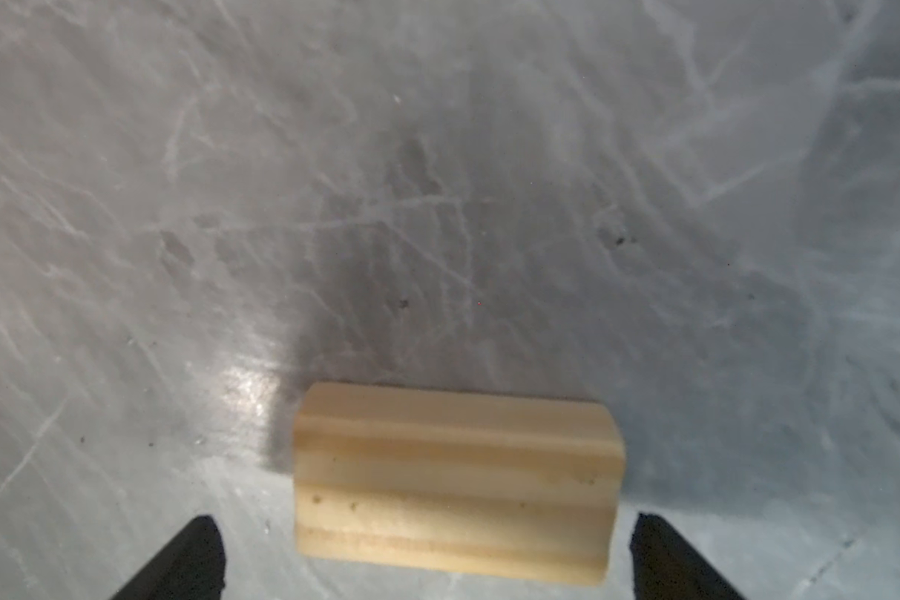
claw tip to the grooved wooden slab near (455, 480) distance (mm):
14
